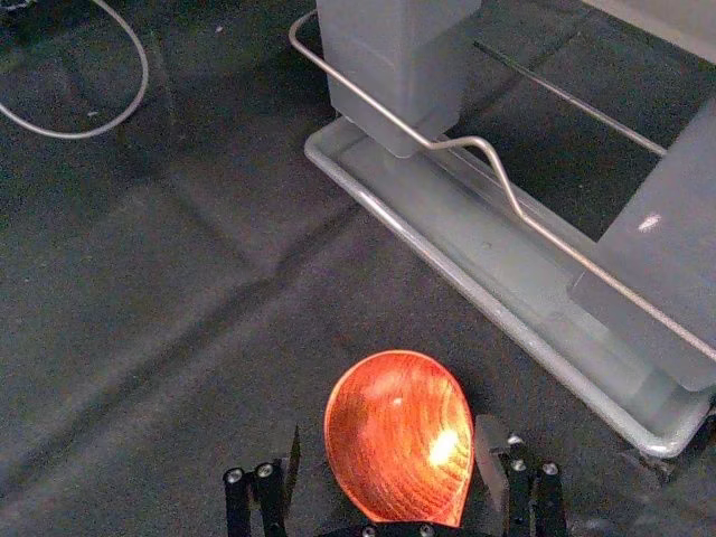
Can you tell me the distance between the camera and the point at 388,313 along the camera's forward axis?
0.756ft

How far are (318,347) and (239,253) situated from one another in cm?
7.3

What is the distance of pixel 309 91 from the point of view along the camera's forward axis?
31.1 cm

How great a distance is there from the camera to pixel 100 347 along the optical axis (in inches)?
9.12

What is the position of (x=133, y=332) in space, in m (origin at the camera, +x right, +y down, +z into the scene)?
(-0.119, 0.034, 0.234)

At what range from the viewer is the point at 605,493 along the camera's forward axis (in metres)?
0.189

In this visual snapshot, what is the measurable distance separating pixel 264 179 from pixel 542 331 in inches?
7.18

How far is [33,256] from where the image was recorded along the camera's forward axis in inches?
10.23

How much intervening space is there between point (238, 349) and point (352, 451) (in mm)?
81

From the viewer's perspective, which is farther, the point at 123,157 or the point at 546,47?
the point at 546,47

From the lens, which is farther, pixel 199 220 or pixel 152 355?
pixel 199 220

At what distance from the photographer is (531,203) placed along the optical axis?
252 mm

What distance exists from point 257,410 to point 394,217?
12.4cm

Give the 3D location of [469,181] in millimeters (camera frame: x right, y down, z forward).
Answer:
(67, -52, 262)

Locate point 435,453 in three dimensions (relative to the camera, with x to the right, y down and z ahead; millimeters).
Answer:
(32, 76, 181)

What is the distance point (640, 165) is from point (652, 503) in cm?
19.5

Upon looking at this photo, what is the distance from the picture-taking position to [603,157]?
10.95 inches

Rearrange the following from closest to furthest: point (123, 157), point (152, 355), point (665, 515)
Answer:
point (665, 515)
point (152, 355)
point (123, 157)

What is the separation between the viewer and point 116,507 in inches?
7.77

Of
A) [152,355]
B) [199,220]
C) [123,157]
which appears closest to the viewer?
[152,355]

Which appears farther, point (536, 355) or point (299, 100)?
point (299, 100)

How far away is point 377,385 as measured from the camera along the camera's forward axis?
0.192 metres

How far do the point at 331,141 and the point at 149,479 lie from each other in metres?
0.209
